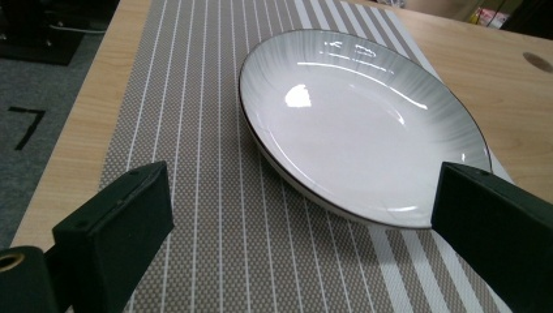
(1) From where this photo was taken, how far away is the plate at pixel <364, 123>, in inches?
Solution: 9.1 in
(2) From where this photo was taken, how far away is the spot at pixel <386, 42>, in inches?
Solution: 13.1 in
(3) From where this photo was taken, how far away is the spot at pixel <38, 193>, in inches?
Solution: 5.5 in
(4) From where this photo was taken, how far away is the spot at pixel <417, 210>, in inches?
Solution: 7.4 in
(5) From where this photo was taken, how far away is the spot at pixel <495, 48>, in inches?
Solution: 16.2 in
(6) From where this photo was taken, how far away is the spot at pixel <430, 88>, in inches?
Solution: 9.4 in
